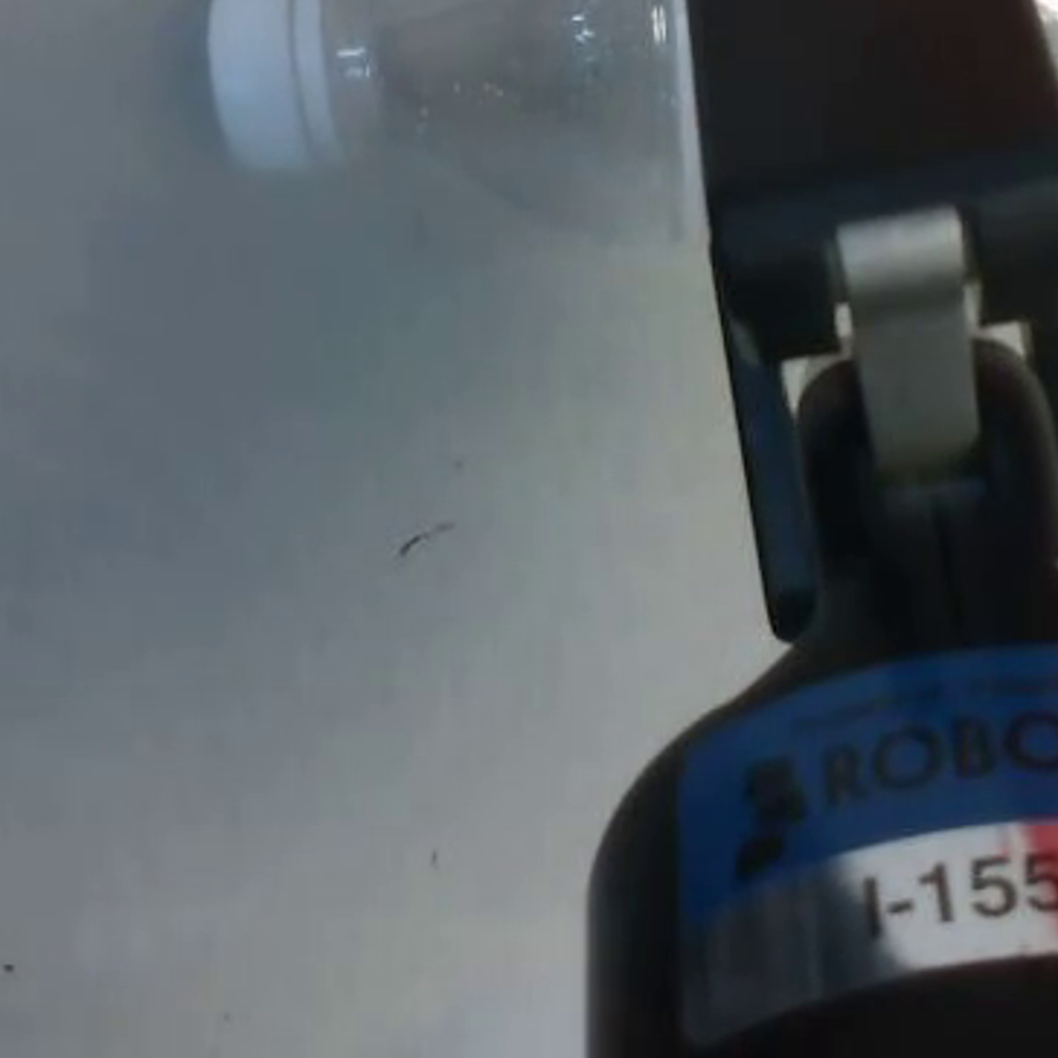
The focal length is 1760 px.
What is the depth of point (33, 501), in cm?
39.3
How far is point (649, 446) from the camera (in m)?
0.393
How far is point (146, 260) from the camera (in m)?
0.352
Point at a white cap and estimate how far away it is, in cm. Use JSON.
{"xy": [289, 56], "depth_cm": 27.7}
